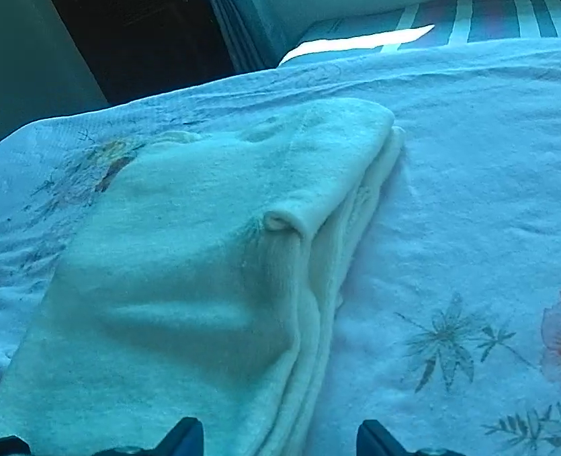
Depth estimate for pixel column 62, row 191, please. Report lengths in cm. 53.3
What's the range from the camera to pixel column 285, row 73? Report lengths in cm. 54.3
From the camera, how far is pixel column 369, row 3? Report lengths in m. 1.896
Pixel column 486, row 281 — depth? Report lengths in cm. 21.3
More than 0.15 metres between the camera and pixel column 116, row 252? Yep.
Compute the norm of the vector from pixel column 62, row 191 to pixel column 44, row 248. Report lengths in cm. 11.6
